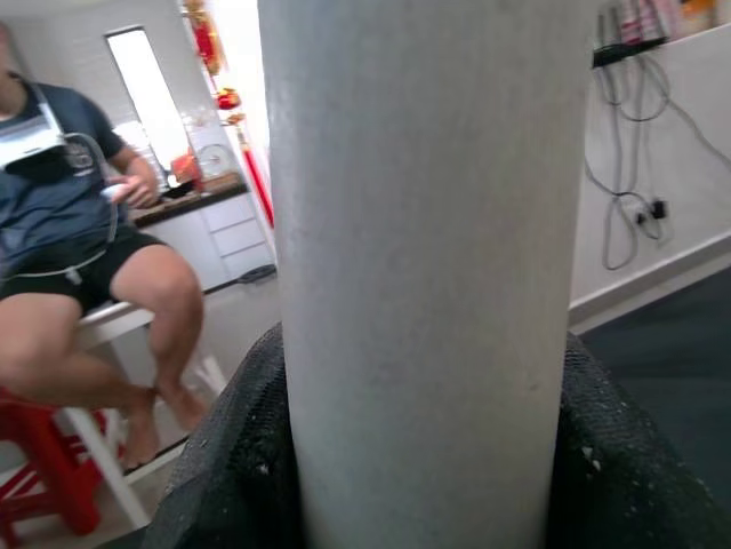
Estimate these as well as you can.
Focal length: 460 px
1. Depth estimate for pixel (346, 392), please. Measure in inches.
2.2 in
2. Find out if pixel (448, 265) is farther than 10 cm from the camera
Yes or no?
no
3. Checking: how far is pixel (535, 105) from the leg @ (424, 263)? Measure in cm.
2.4 cm
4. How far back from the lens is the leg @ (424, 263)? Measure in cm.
5.2 cm
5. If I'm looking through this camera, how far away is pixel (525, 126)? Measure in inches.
2.2 in
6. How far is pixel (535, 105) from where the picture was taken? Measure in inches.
2.2 in
